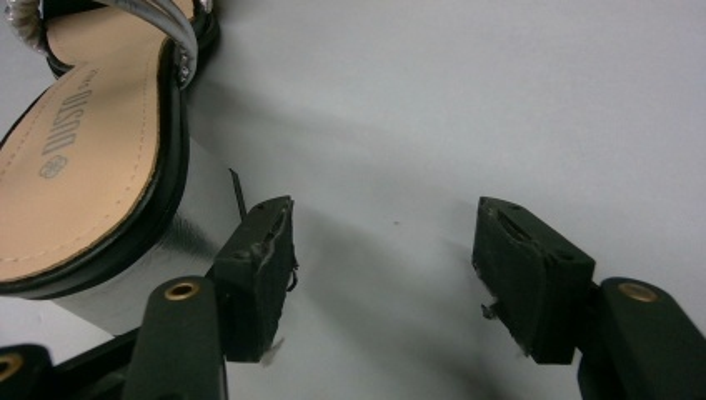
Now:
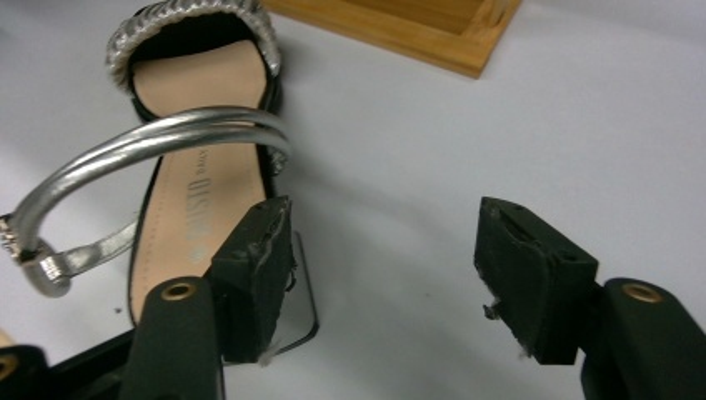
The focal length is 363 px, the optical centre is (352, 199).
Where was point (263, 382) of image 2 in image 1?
hidden
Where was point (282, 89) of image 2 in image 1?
[219, 29]
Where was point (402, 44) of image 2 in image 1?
out of view
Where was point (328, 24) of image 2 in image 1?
out of view
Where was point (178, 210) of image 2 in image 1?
[45, 126]
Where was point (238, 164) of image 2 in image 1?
[133, 73]
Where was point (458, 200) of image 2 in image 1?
[428, 114]
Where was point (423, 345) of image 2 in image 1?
[395, 285]
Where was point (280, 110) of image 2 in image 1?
[218, 51]
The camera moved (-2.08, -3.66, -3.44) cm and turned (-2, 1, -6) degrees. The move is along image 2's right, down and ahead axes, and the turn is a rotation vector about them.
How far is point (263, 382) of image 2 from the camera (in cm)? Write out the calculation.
Same point in image 1: hidden, so can't triangulate
Depth ~ 14.9 cm
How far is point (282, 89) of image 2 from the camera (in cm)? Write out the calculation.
Same point in image 1: (219, 29)
Lens distortion: small
Corrected for the turn = (219, 29) rotated by (2, -1, 6) degrees = (229, -2)
Parallax in y = -2 - 89 = -91 px
Pixels from centre = -2 - 199 = -201 px
Depth = (focal length * move down - pixels from centre * move ahead) / parallax = (363 * (-3.66) - (-201) * (-3.44)) / (-91) = (-1328.58 - 691.44) / (-91) = -2020.02 / (-91) = 22.2 cm
